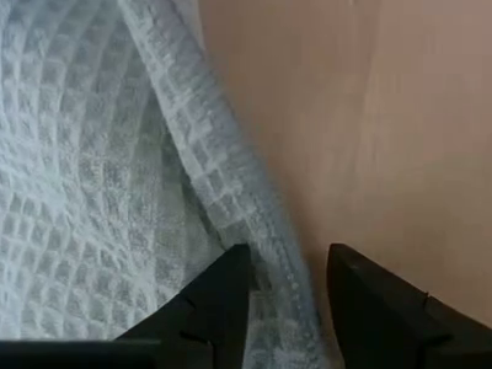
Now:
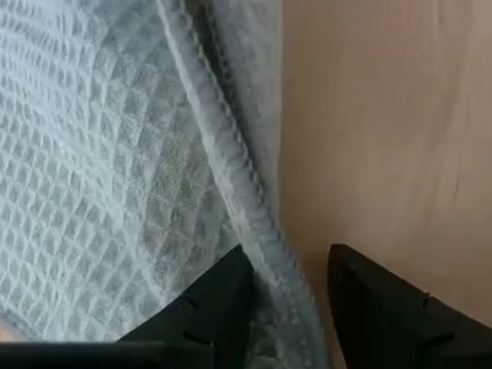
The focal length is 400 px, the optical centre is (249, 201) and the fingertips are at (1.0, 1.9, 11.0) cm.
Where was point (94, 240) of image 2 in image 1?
[34, 232]
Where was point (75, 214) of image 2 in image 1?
[10, 211]
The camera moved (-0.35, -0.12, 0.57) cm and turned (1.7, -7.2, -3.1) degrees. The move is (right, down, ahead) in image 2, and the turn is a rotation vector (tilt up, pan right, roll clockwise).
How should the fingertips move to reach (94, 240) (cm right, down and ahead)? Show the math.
In image 1: (34, 232)
Lens distortion: small
Without the rotation = (34, 232) rotated by (-1.7, 7.2, 3.1) degrees = (93, 232)
Shift in y = 232 − 240 = -8 px, too small to triangulate
Depth by eye ≈ 13.3 cm
Right of the camera = (x − centre x) × depth / focal length = (94 − 249) × 13.3 / 400 = -5.2 cm
Down from the camera = (y − centre y) × depth / focal length = (240 − 201) × 13.3 / 400 = 1.3 cm
Offset = (right, down, depth) − fingertips = (-5.2, 1.3, 13.3) − (1.0, 1.9, 11.0) = (-6.2, -0.6, 2.3) cm
Between the fingers? no
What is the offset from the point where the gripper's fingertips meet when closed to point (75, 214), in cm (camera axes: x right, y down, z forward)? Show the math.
In image 1: (10, 211)
Lens distortion: small
Without the rotation = (10, 211) rotated by (-1.7, 7.2, 3.1) degrees = (73, 211)
Shift in y = 211 − 214 = -3 px, too small to triangulate
Depth by eye ≈ 13.8 cm
Right of the camera = (x − centre x) × depth / focal length = (75 − 249) × 13.8 / 400 = -6.0 cm
Down from the camera = (y − centre y) × depth / focal length = (214 − 201) × 13.8 / 400 = 0.4 cm
Offset = (right, down, depth) − fingertips = (-6.0, 0.4, 13.8) − (1.0, 1.9, 11.0) = (-7.0, -1.5, 2.8) cm
Between the fingers? no
